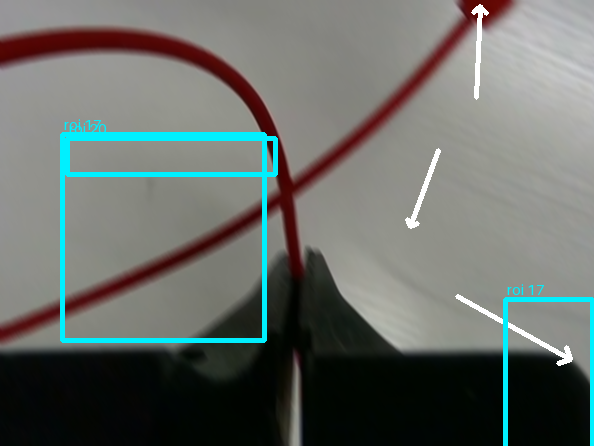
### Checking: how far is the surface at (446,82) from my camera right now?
21.9 centimetres.

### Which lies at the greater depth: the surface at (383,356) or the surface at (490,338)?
The surface at (490,338).

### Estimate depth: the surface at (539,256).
22.9 centimetres.

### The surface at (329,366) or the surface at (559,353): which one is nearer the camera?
The surface at (329,366).

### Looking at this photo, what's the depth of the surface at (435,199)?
23.2 centimetres.

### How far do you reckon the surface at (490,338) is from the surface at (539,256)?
4.8 centimetres.

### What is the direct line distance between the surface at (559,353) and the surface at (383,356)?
24.6 centimetres.

